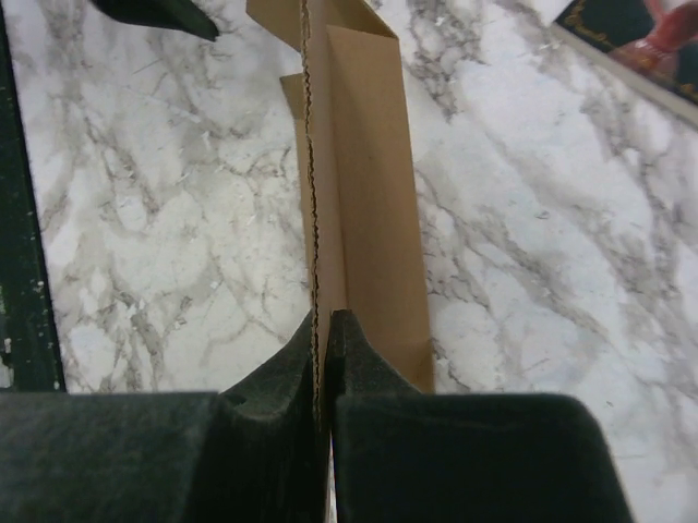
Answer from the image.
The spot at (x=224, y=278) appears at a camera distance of 14.0 inches.
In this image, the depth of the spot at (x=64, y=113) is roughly 16.0 inches.
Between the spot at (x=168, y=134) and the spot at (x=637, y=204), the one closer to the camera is the spot at (x=637, y=204).
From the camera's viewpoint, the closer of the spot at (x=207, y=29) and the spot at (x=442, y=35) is the spot at (x=207, y=29).
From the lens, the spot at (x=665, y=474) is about 11.2 inches away.
